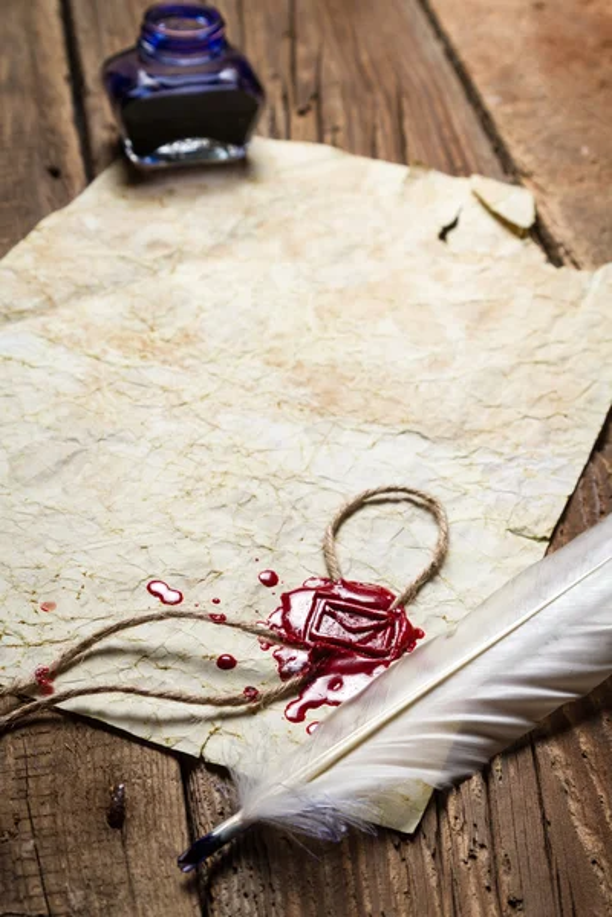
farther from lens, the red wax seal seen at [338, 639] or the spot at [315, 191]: The spot at [315, 191].
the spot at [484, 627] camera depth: 40.9 cm.
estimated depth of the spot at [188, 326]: 50.4 cm.
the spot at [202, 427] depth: 47.3 cm.
